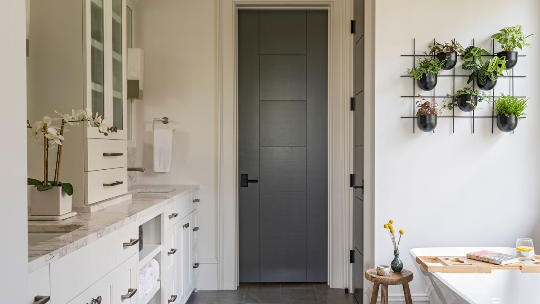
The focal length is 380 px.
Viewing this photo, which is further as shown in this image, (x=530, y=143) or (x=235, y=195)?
(x=235, y=195)

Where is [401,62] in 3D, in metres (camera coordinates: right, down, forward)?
(0.81, -0.55, 2.34)

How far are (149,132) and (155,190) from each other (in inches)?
22.1

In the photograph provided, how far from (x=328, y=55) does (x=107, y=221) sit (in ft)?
7.78

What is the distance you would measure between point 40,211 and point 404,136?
1.99 metres

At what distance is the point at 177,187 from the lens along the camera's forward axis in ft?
10.3

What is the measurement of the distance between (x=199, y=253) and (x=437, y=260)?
77.9 inches

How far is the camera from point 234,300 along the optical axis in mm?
3037

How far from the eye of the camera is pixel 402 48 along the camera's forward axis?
2.34 meters

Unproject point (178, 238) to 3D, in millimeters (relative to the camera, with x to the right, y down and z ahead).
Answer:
(-646, 607, 2664)

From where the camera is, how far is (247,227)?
11.2ft

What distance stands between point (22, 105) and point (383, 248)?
6.83ft

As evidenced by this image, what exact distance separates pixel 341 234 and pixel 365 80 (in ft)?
4.52

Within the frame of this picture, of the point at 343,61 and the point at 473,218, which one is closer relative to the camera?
the point at 473,218

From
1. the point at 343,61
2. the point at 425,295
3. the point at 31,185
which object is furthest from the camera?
the point at 343,61

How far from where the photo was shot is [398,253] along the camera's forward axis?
86.0 inches

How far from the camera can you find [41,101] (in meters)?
1.94

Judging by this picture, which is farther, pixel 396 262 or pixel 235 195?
pixel 235 195

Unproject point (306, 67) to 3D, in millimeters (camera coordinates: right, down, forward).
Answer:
(333, -762, 3412)

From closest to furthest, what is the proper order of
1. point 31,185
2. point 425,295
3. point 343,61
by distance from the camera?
point 31,185 < point 425,295 < point 343,61

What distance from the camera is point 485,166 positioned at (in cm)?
235

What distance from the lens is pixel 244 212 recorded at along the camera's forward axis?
11.3 ft

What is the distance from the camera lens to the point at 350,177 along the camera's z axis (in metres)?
3.18
